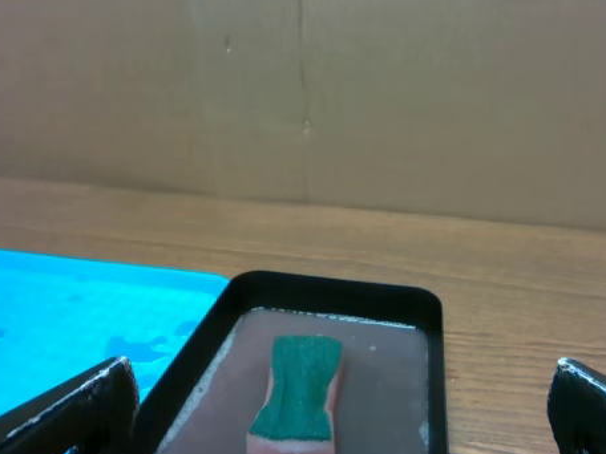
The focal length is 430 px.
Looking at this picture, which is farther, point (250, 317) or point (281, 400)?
point (250, 317)

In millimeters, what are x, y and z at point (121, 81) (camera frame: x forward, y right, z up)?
(656, -265, 215)

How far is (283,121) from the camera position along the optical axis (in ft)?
1.988

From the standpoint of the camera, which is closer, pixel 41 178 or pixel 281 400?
pixel 281 400

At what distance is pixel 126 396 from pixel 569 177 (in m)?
0.587

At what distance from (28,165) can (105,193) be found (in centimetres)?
21.3

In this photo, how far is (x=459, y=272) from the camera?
1.534 ft

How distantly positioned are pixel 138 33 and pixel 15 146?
36.8 cm

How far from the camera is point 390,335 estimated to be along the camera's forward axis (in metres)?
0.375

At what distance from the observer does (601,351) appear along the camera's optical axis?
346 mm

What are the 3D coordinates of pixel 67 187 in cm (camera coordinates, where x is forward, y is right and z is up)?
(74.1, -38.5, 6.5)

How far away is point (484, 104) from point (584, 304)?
0.262 meters

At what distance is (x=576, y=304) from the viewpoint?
0.406 metres

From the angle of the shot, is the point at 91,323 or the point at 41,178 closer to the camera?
the point at 91,323

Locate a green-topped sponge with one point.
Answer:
(298, 392)

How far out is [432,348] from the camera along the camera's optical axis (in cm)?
34.5

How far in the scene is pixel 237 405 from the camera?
0.315m

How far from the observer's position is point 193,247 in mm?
540
